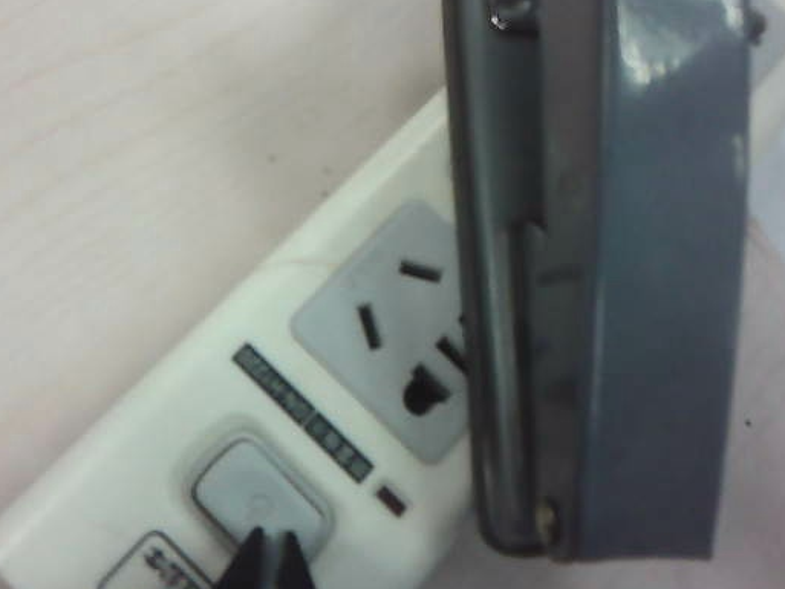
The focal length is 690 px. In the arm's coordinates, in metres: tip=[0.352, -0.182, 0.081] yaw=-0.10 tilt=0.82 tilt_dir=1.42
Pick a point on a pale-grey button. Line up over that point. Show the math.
Pale-grey button: pixel (254, 484)
Spot straight below the gripper: (274, 537)
Error right in the picture ≈ -0.004 m
Error up in the picture ≈ 0.008 m
Picture right, in the arm's axes = (cos(yaw), sin(yaw)) = (cos(-0.10), sin(-0.10)) = (0.995, -0.100)
Picture up, in the arm's axes = (-sin(yaw), cos(yaw)) = (0.100, 0.995)
Move = error right · picture right + error up · picture up = -0.004 · (0.995, -0.100) + 0.008 · (0.100, 0.995) = (-0.003, 0.008) m
New position = tip + move = (0.352, -0.182) + (-0.003, 0.008) = (0.349, -0.174) m
Distance to move = √((-0.003)² + 0.008²) = 0.009 m
Lined up before the move (within 0.02 m)? 0.009 < 0.02, so yes
